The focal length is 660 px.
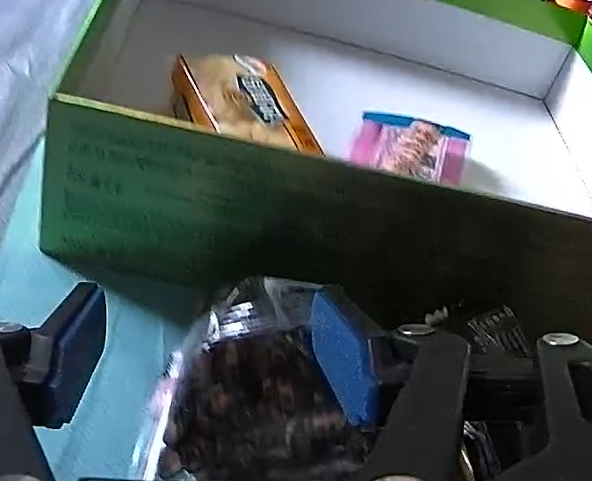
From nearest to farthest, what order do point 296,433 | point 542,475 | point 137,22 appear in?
point 542,475, point 296,433, point 137,22

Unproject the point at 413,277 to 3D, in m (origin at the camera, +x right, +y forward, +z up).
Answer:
(0.041, 0.227, -0.013)

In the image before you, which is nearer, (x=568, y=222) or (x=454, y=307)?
(x=568, y=222)

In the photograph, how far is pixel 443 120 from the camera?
35.9 cm

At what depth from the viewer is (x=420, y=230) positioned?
0.211 m

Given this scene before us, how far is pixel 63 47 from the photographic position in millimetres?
304

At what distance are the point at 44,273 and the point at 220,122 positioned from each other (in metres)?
0.083

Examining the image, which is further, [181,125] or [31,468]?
[181,125]

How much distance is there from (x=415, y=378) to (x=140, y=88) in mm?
237

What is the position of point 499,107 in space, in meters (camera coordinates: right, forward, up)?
(0.128, 0.391, 0.079)

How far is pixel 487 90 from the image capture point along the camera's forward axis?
1.314 feet

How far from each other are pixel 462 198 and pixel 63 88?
126 mm

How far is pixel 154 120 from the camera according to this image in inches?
7.03

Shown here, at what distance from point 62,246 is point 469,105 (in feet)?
0.851

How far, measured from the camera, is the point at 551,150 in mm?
375

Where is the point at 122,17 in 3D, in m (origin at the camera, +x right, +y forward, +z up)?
(-0.080, 0.286, 0.103)

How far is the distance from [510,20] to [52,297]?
0.309 metres

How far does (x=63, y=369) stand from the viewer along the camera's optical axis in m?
0.106

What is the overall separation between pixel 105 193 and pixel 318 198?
6.6cm

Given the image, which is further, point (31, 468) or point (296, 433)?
point (296, 433)

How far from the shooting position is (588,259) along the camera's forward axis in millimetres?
223

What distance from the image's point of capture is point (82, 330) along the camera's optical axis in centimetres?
12.3

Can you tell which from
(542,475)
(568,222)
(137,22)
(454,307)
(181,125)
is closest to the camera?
(542,475)
